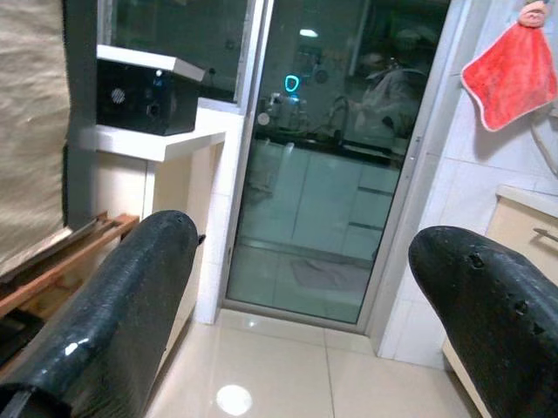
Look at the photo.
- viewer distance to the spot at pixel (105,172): 71.0 centimetres
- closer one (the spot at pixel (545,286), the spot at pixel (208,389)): the spot at pixel (545,286)
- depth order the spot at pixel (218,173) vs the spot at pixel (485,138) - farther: the spot at pixel (218,173)
